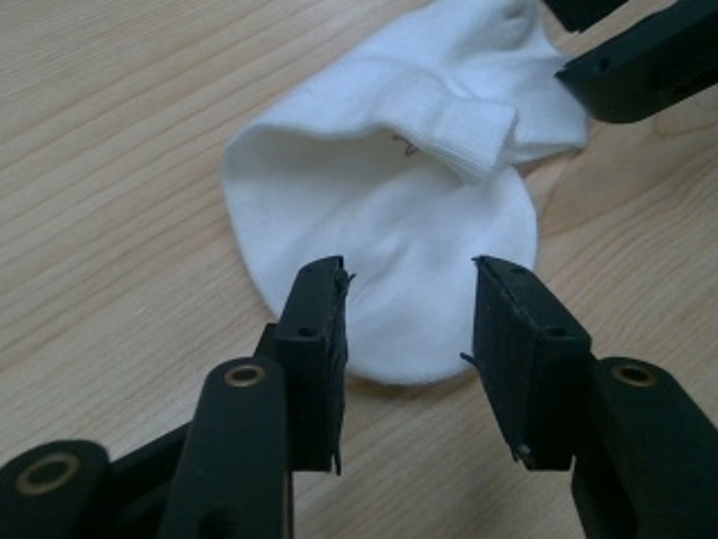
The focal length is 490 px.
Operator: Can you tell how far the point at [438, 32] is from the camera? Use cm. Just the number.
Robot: 14.9
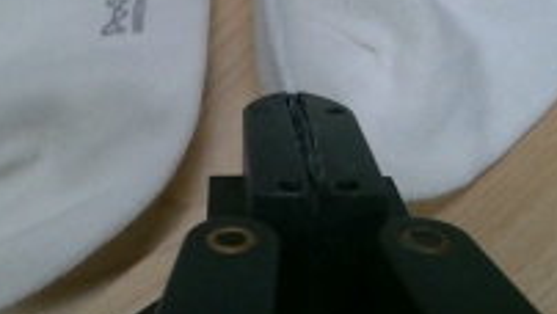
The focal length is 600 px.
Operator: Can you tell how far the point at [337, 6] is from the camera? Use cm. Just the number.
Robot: 12.5
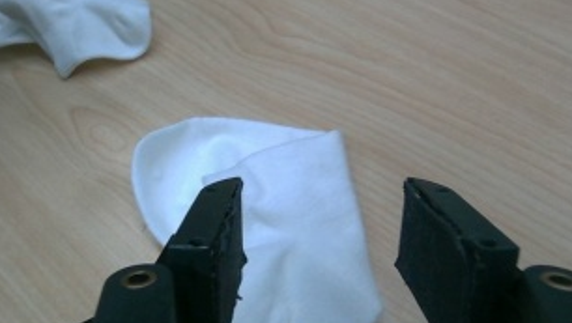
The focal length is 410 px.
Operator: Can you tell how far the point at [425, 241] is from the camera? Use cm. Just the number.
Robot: 8.5
